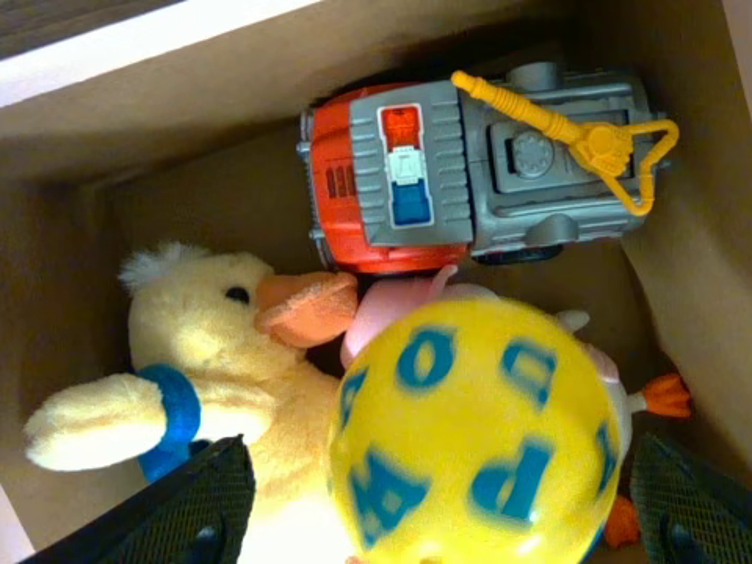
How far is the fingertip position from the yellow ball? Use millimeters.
9

